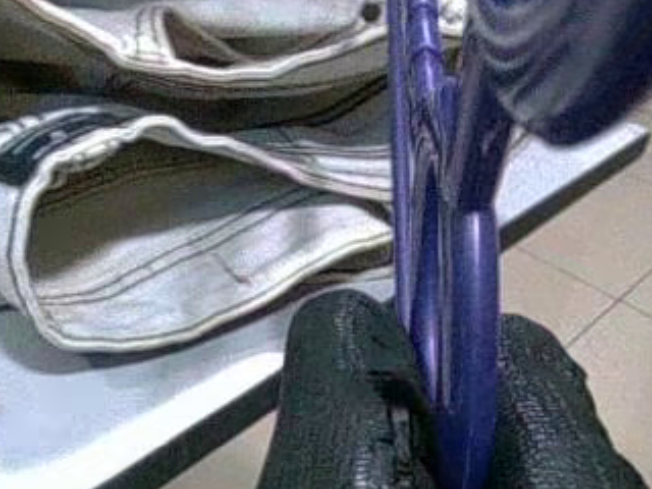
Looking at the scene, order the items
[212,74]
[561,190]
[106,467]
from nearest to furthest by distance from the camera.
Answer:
1. [106,467]
2. [212,74]
3. [561,190]

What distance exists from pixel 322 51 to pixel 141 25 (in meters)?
0.076

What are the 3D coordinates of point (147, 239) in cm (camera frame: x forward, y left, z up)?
(27.7, 5.9, 0.1)

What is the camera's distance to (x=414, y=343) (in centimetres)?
8.0

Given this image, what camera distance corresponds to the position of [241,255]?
0.269 meters

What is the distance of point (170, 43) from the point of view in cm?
30.8

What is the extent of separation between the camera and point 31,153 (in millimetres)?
228

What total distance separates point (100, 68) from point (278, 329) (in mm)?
121

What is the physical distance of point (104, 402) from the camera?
0.232m

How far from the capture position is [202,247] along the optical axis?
27.2cm

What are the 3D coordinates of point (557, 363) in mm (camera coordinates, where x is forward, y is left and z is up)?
(75, -21, -11)

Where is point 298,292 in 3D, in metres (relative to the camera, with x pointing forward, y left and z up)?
(0.278, 0.009, -0.017)

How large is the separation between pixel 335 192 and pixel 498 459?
0.227 metres

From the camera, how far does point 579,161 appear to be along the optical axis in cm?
39.8

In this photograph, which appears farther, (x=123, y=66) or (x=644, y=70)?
(x=123, y=66)

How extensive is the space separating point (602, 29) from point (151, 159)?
258mm

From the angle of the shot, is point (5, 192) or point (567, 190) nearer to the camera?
point (5, 192)

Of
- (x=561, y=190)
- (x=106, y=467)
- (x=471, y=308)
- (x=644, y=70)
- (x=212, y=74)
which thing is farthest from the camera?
(x=561, y=190)

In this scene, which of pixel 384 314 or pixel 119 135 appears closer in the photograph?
pixel 384 314

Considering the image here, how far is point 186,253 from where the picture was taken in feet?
0.887

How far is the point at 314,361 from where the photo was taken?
0.235ft

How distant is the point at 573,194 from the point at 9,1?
26.0 centimetres

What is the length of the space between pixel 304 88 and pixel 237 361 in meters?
0.098
